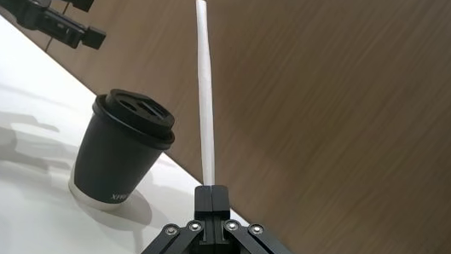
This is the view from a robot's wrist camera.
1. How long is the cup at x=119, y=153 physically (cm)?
12.1 cm.
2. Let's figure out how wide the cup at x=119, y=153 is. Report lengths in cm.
7.3 cm.
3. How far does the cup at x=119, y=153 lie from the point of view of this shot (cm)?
30.5 cm.
